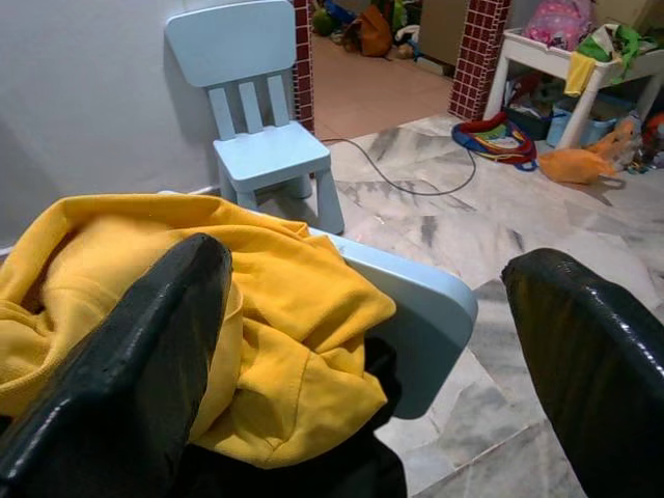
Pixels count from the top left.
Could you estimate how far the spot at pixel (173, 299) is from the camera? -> 2.8 in
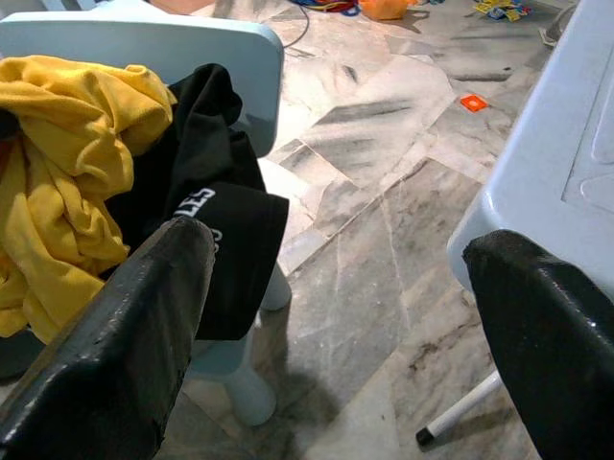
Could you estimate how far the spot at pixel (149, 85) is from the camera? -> 14.1 in
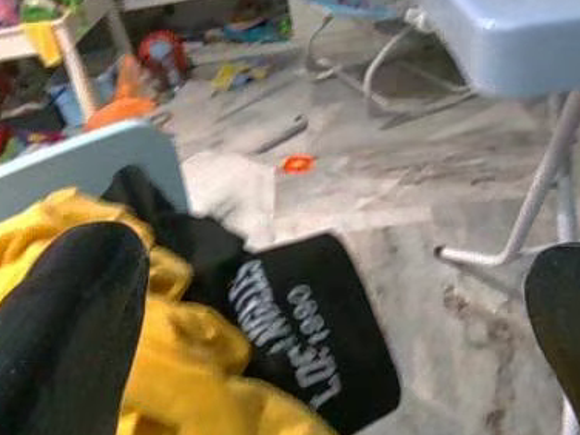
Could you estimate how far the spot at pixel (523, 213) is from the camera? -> 35.7 in
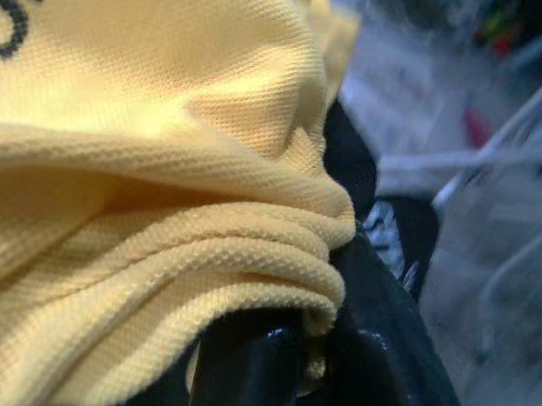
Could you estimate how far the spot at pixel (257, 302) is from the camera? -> 2.1 in
